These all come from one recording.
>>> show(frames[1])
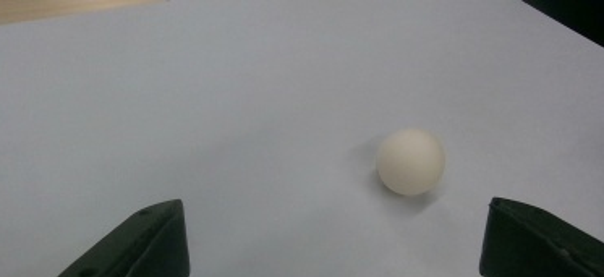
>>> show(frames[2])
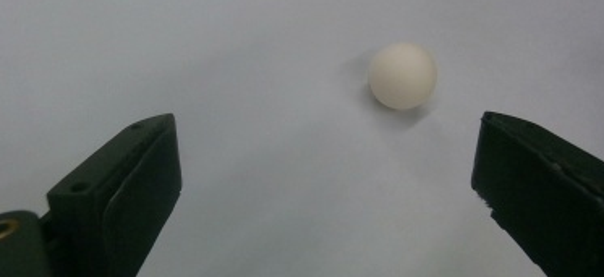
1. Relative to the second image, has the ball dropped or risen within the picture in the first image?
dropped
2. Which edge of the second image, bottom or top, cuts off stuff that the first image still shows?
top
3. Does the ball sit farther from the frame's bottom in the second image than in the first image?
yes
